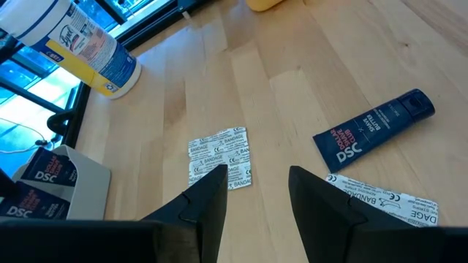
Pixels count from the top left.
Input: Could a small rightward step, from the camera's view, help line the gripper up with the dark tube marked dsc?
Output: yes
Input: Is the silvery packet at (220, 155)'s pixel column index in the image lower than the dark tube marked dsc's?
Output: yes
